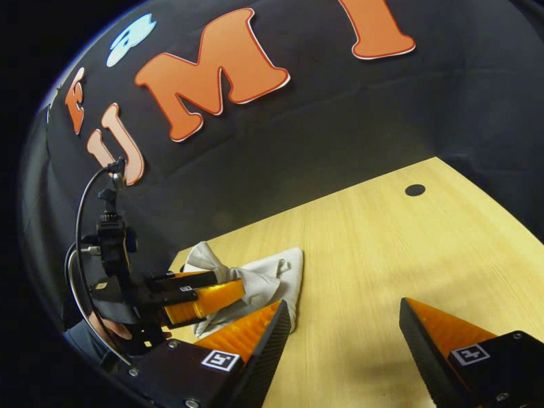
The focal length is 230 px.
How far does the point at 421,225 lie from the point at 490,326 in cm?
25.6

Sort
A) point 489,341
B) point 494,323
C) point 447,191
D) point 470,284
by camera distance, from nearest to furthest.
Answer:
1. point 489,341
2. point 494,323
3. point 470,284
4. point 447,191

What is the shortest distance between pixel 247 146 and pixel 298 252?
32.4 centimetres

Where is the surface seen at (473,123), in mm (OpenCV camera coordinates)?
(530, -274, 374)

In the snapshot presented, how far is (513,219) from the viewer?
200 mm

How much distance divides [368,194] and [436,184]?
0.589 feet

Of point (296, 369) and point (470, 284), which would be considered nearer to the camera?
point (470, 284)

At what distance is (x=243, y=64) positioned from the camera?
40.6 centimetres

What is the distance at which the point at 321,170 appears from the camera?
57.9 cm

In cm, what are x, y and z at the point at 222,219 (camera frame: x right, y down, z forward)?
(-17.6, 5.8, 74.9)

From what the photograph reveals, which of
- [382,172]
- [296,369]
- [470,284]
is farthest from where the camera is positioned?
[382,172]

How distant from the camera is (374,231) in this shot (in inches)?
15.99

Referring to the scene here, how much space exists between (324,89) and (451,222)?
16.64 inches

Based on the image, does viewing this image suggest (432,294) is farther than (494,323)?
Yes

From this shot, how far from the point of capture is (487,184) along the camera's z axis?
16.08 inches

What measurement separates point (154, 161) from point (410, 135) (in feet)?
2.443

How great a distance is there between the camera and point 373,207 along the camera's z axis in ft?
1.553

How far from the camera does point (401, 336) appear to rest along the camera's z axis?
20.3cm

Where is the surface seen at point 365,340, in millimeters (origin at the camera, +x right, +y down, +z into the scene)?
(113, 219, 230)

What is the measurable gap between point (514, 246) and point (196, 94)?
2.422 feet

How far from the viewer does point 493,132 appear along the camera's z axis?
0.342 m

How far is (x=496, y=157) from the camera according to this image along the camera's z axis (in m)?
0.355
